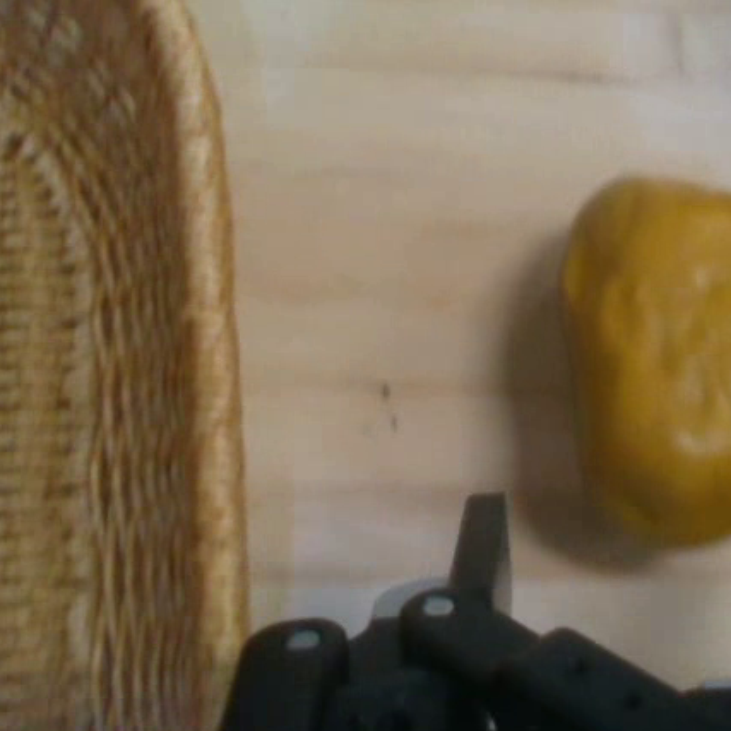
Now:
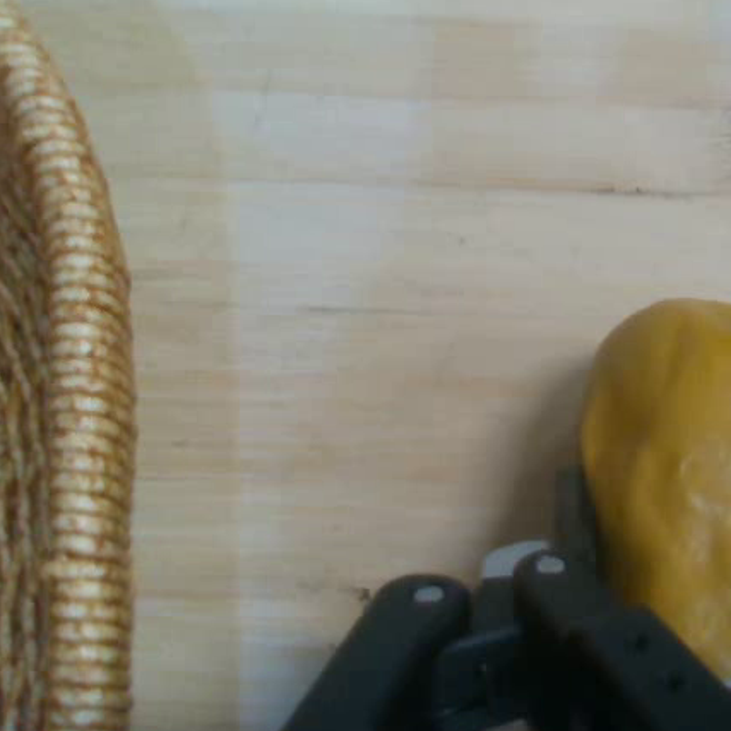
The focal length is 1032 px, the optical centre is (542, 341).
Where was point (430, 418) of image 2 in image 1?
[432, 256]
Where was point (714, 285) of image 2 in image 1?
[657, 154]
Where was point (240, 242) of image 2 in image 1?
[274, 114]
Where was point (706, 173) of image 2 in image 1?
[651, 65]
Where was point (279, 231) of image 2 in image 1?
[306, 106]
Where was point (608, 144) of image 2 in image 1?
[572, 40]
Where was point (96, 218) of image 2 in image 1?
[200, 72]
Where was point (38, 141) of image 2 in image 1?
[153, 13]
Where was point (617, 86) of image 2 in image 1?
out of view
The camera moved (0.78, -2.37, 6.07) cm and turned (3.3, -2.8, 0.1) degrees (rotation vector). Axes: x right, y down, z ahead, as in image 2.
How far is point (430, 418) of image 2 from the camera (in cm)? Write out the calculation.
Same point in image 1: (432, 256)
Lens distortion: small
Without the rotation = (432, 256) rotated by (-3.3, 2.8, -0.1) degrees = (483, 316)
Parallax in y = 316 - 418 = -102 px
Pixels from centre = 316 - 341 = -25 px
Depth = (focal length * move down - pixels from centre * move ahead) / parallax = (1032 * (-2.37) - (-25) * 6.07) / (-102) = (-2445.84 - (-151.75)) / (-102) = -2294.09 / (-102) = 22.5 cm
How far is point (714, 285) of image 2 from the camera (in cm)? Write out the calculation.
Same point in image 1: (657, 154)
Lens distortion: small
Without the rotation = (657, 154) rotated by (-3.3, 2.8, -0.1) degrees = (707, 214)
Parallax in y = 214 - 285 = -71 px
Pixels from centre = 214 - 341 = -127 px
Depth = (focal length * move down - pixels from centre * move ahead) / parallax = (1032 * (-2.37) - (-127) * 6.07) / (-71) = (-2445.84 - (-770.89)) / (-71) = -1674.95 / (-71) = 23.6 cm
